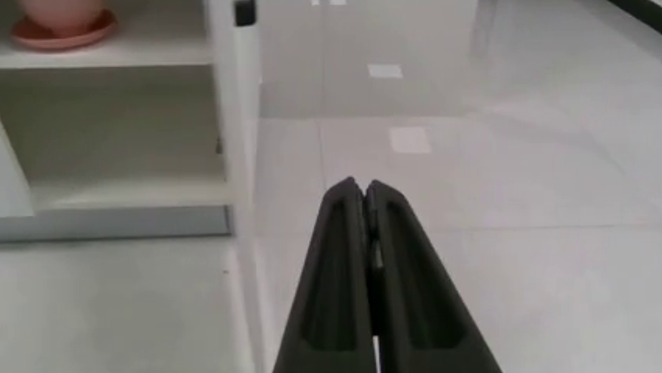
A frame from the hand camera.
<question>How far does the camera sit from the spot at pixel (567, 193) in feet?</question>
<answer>4.0 ft, roughly.</answer>
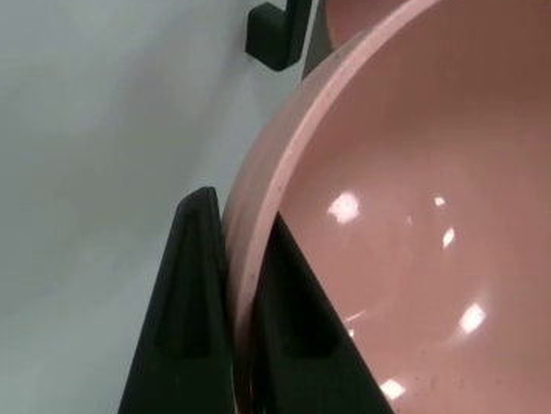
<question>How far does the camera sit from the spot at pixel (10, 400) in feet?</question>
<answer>0.8 ft, roughly.</answer>
